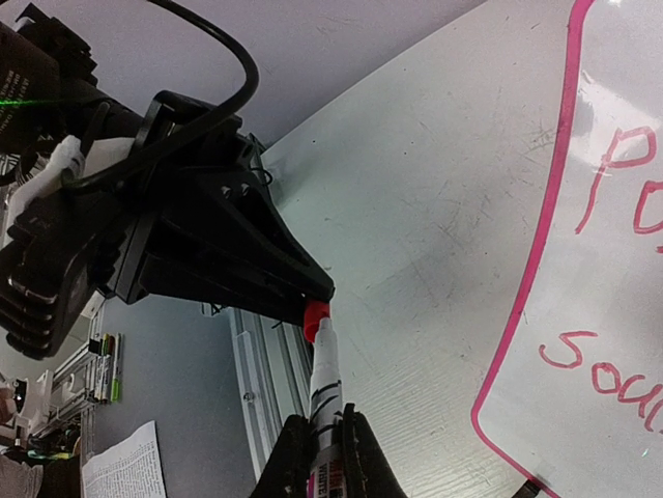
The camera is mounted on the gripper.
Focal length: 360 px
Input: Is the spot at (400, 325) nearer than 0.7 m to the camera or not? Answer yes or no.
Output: Yes
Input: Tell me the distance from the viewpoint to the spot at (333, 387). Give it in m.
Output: 0.101
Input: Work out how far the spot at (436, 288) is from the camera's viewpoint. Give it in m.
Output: 0.328
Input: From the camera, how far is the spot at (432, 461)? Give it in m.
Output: 0.250
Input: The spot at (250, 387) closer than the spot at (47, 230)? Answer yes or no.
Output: No
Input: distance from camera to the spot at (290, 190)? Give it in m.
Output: 0.536
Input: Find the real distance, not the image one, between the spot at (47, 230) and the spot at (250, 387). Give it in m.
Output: 0.350
